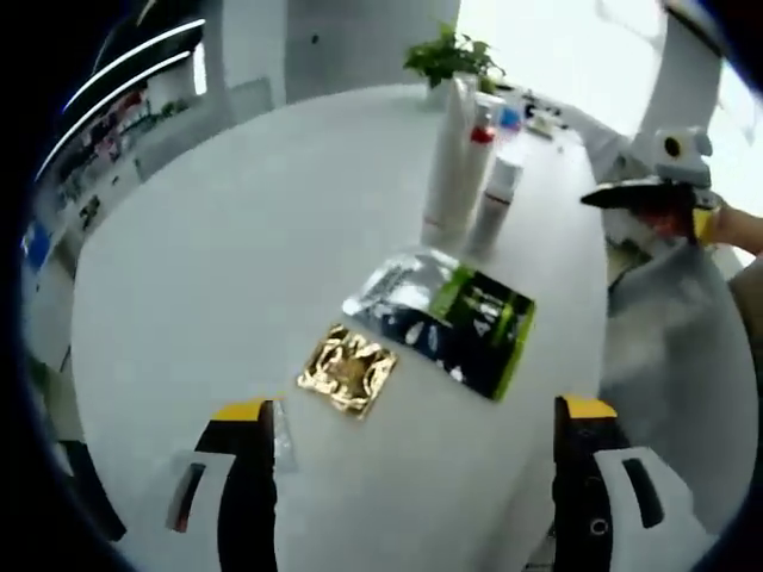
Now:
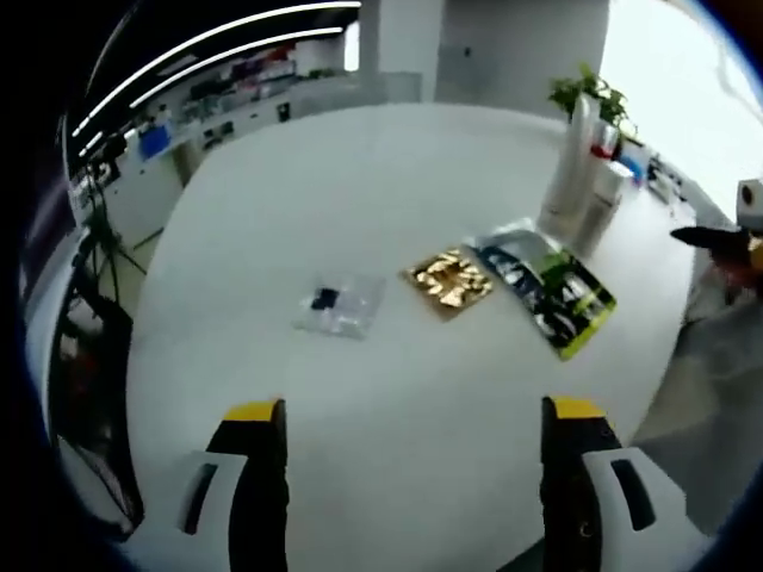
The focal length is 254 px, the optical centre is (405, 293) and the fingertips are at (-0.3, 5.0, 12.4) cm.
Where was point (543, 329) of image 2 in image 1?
[464, 381]
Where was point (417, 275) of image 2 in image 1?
[312, 377]
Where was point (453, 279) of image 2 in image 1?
[349, 366]
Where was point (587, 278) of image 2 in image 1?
[495, 290]
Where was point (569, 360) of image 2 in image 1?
[502, 399]
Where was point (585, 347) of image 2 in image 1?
[516, 375]
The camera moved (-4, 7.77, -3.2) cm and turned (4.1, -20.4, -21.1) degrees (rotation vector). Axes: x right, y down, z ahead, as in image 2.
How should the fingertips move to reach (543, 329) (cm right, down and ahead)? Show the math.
In image 1: (464, 381)
Lens distortion: large, but it mostly cancels out here
Corrected for the turn = (464, 381) rotated by (-4.1, 20.4, 21.1) degrees = (525, 452)
Shift in y = 452 - 329 = 123 px
Pixels from centre = 452 - 293 = 159 px
Depth = (focal length × move down - pixels from centre × move ahead) / shift = (254 × 7.77 - 159 × (-3.2)) / 123 = (1973.58 - (-508.8)) / 123 = 2482.38 / 123 = 20.2 cm
Right of the camera ≈ 12.3 cm
Down from the camera ≈ 3.2 cm
Offset = (right, down, depth) - fingertips = (12.3, 3.2, 20.2) - (-0.3, 5.0, 12.4) = (12.6, -1.8, 7.8) cm
Would the fingertips close on that exact spot? no
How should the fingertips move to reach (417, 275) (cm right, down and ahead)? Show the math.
In image 1: (312, 377)
Lens distortion: small
Corrected for the turn = (312, 377) rotated by (-4.1, 20.4, 21.1) degrees = (378, 369)
Shift in y = 369 - 275 = 94 px
Pixels from centre = 369 - 293 = 76 px
Depth = (focal length × move down - pixels from centre × move ahead) / shift = (254 × 7.77 - 76 × (-3.2)) / 94 = (1973.58 - (-243.2)) / 94 = 2216.78 / 94 = 23.6 cm
Right of the camera = (x - centre x) × depth / focal length = (417 - 405) × 23.6 / 254 = 1.1 cm
Down from the camera = (y - centre y) × depth / focal length = (275 - 293) × 23.6 / 254 = -1.7 cm
Offset = (right, down, depth) - fingertips = (1.1, -1.7, 23.6) - (-0.3, 5.0, 12.4) = (1.4, -6.7, 11.2) cm
Would the fingertips close on that exact spot? no
